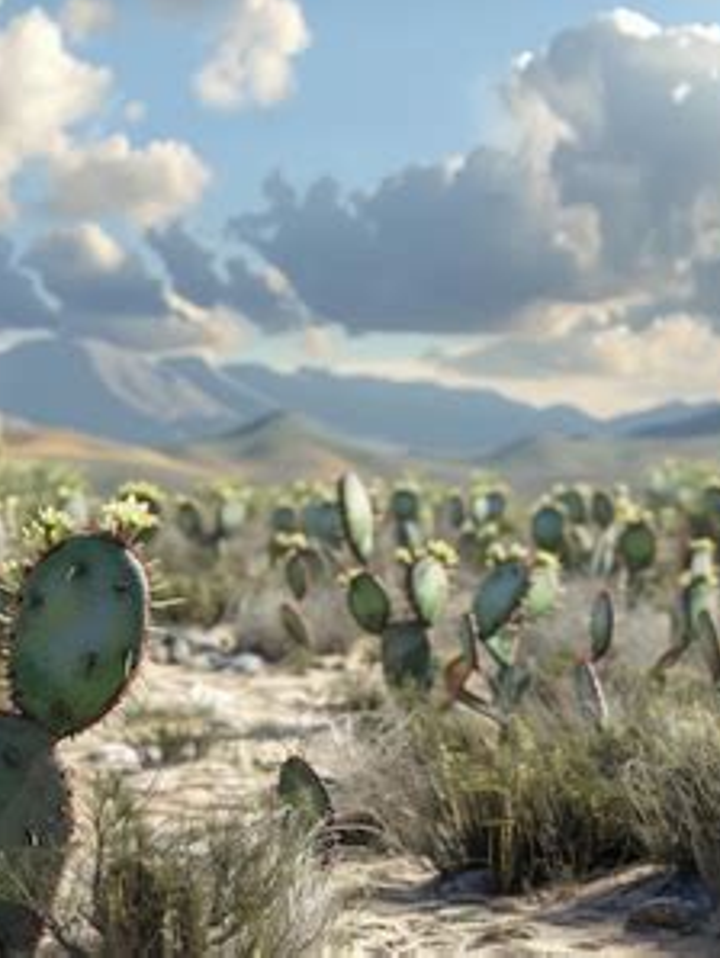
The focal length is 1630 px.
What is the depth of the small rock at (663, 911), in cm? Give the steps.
Endpoints: (630, 910), (708, 916)
Actual size ~ 24.0 cm
Apparent size = sqrt((708 - 630)**2 + (916 - 910)**2) = 78 px
Distance = focal length * actual size / apparent size = 1630 * 24.0 / 78 = 501.5 cm
